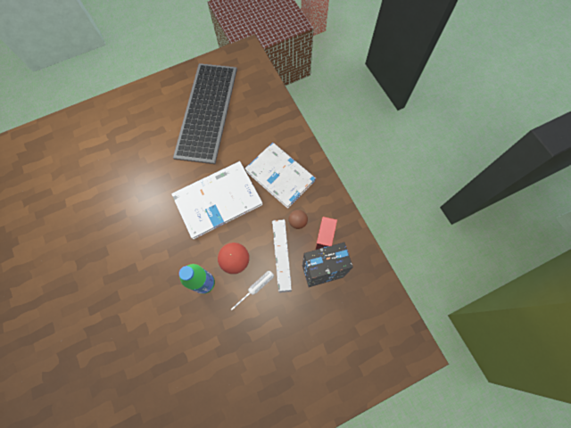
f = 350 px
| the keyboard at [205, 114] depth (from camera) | 110 cm. |
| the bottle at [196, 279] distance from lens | 81 cm. |
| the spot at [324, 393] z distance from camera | 85 cm. |
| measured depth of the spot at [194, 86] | 113 cm. |
